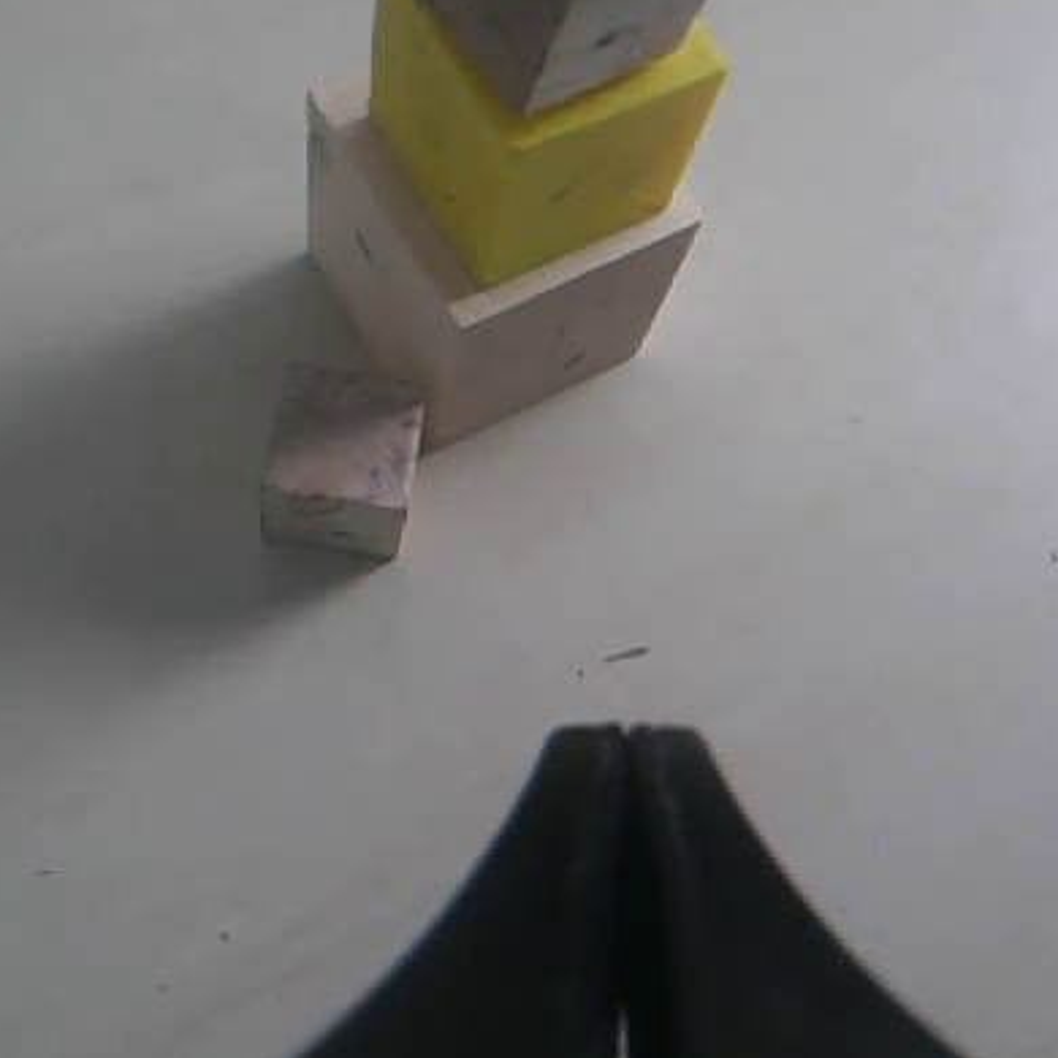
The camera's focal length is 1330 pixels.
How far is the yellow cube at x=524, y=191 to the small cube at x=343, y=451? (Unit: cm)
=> Straight line: 9.4 cm.
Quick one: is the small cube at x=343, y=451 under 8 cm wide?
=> yes
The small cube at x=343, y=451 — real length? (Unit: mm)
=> About 53 mm, I think.
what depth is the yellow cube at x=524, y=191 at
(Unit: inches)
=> The yellow cube at x=524, y=191 sits about 12.2 in away.
